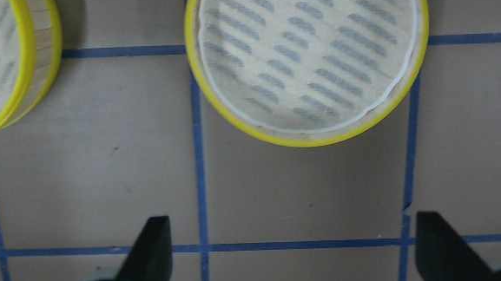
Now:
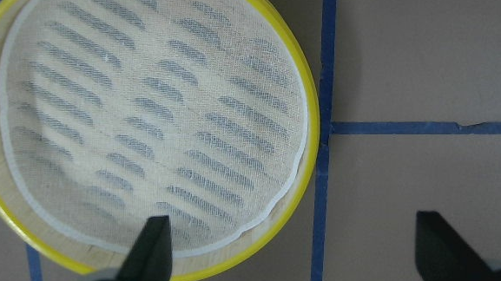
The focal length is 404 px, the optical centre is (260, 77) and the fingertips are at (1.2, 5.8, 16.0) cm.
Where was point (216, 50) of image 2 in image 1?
out of view
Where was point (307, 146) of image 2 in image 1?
[418, 41]
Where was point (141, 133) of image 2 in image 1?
[292, 44]
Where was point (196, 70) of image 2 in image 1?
out of view
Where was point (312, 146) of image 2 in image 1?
[423, 39]
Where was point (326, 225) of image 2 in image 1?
[419, 117]
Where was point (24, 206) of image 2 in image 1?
[216, 96]
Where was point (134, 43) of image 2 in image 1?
out of view
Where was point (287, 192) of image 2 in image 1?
[401, 78]
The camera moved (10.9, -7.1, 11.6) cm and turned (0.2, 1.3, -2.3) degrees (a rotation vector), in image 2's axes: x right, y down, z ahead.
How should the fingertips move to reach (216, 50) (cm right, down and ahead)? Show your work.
Same point in image 1: out of view, so can't triangulate
Estimated depth ≈ 27.6 cm
Right of the camera = (x - centre x) · depth / focal length = (216 - 260) · 27.6 / 404 = -3.0 cm
Down from the camera = (y - centre y) · depth / focal length = (50 - 77) · 27.6 / 404 = -1.8 cm
Offset = (right, down, depth) - fingertips = (-3.0, -1.8, 27.6) - (1.2, 5.8, 16.0) = (-4.2, -7.6, 11.6) cm
Between the fingers? no
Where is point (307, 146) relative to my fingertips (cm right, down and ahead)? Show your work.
Same point in image 1: (418, 41)
Lens distortion: small
Without the rotation = (418, 41) rotated by (-0.2, -1.3, 2.3) degrees = (409, 49)
Shift in x = 409 - 307 = 102 px
Pixels from centre = 409 - 260 = 149 px
Depth = (focal length · move right - pixels from centre · move ahead) / shift = (404 · 10.9 - 149 · 11.6) / 102 = (4403.6 - 1728.4) / 102 = 2675.2 / 102 = 26.2 cm
Right of the camera = (x - centre x) · depth / focal length = (307 - 260) · 26.2 / 404 = 3.0 cm
Down from the camera = (y - centre y) · depth / focal length = (146 - 77) · 26.2 / 404 = 4.5 cm
Offset = (right, down, depth) - fingertips = (3.0, 4.5, 26.2) - (1.2, 5.8, 16.0) = (1.8, -1.3, 10.2) cm
Between the fingers? no
